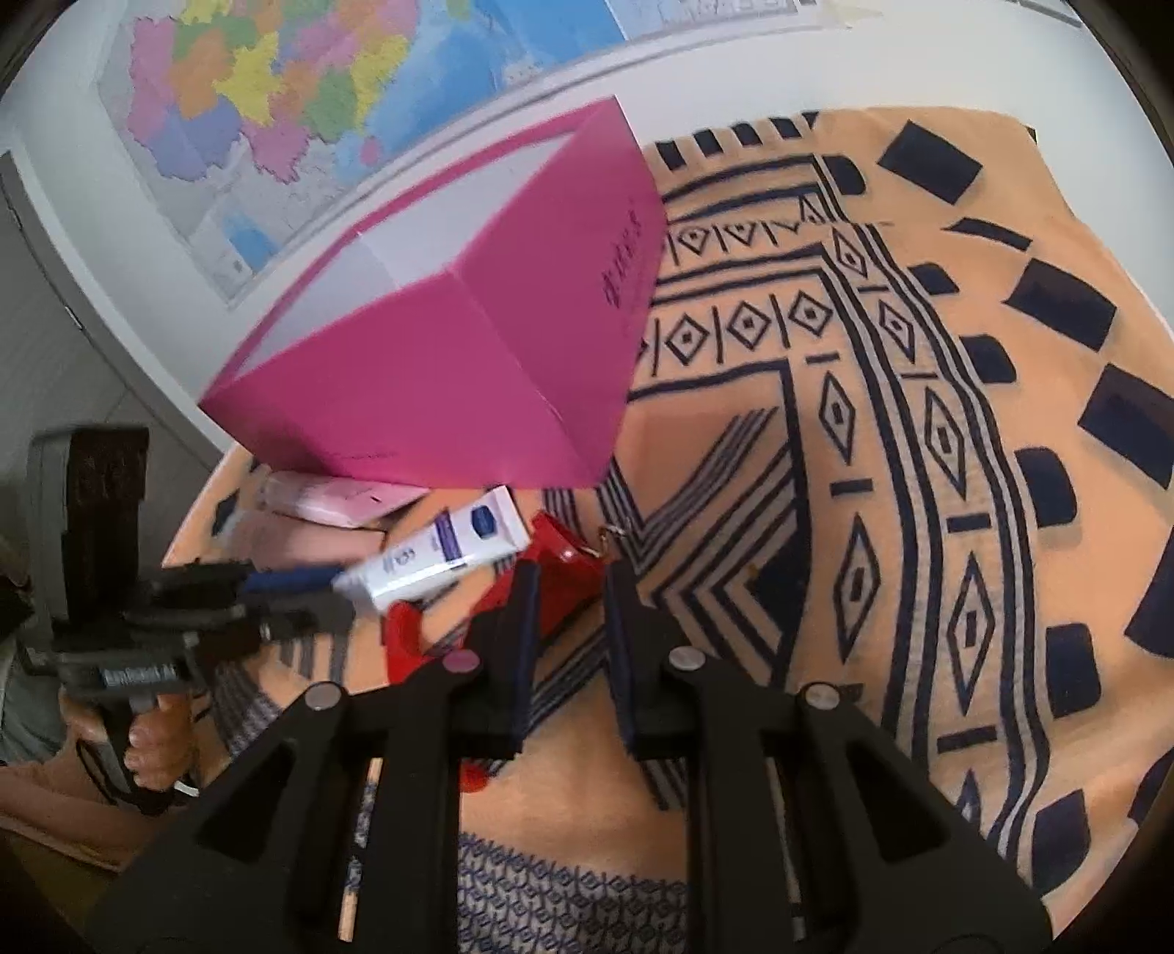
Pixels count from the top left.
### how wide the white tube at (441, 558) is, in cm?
2.6 cm

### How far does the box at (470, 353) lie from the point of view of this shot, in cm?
13.4 cm

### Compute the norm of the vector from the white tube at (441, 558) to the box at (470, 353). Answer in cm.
8.5 cm

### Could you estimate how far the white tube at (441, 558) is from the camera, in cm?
17.4 cm

